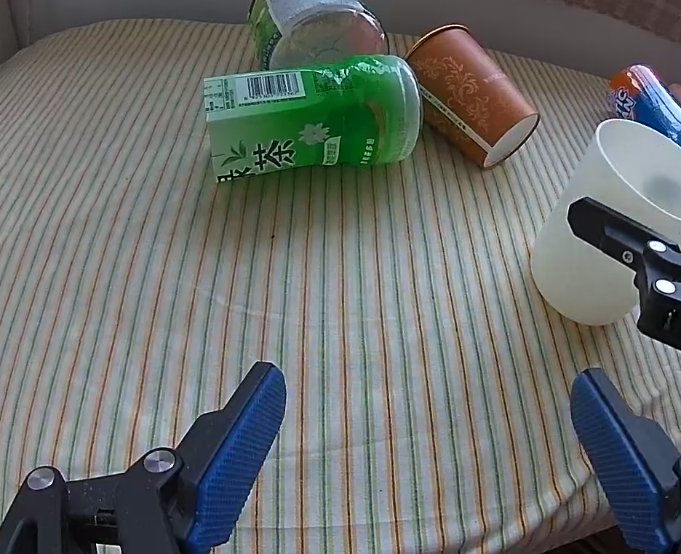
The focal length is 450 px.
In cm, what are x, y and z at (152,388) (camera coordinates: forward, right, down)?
(18.1, -8.4, 4.8)

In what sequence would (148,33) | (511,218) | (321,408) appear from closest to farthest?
(321,408)
(511,218)
(148,33)

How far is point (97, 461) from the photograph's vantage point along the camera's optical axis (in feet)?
0.521

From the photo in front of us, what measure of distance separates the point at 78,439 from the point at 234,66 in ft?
0.914

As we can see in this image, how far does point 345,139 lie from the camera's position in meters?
0.227

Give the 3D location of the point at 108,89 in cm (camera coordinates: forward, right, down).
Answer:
(28.8, -18.3, -13.6)

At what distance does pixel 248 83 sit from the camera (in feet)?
0.700

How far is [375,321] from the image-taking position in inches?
8.34

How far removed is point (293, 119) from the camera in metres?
0.217

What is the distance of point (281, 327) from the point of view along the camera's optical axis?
8.08 inches

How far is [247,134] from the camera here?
21.4cm

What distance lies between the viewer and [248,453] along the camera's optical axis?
92 millimetres

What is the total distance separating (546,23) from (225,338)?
0.453 m

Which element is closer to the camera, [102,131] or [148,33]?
[102,131]

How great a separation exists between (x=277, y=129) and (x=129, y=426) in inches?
6.15

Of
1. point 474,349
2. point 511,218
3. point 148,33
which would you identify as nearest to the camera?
point 474,349

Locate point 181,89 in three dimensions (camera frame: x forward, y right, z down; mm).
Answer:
(294, -121, -132)

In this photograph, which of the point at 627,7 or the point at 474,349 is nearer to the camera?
the point at 474,349

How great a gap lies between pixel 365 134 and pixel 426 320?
0.331ft

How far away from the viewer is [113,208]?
22.9cm

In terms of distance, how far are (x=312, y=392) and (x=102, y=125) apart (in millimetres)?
228

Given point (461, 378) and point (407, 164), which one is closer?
point (461, 378)

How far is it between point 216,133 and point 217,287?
75mm
